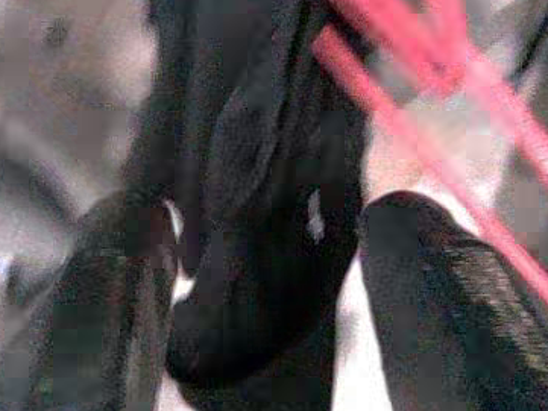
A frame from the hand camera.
**Question:** Could you estimate how far point x=515, y=296 is from the camera?
A: 2.7 inches
B: 1.4 inches
C: 0.7 inches
D: 0.4 inches
**Answer:** A

**Question:** Could you estimate how far point x=166, y=307 is from the camera?
A: 3.3 inches
B: 2.1 inches
**Answer:** A

**Question:** Could you estimate how far point x=466, y=375 is from the camera?
A: 1.6 inches
B: 2.5 inches
**Answer:** B

**Question:** Could you estimate how far point x=462, y=323 is from the camera?
A: 5.2 inches
B: 10.5 inches
C: 2.6 inches
**Answer:** C

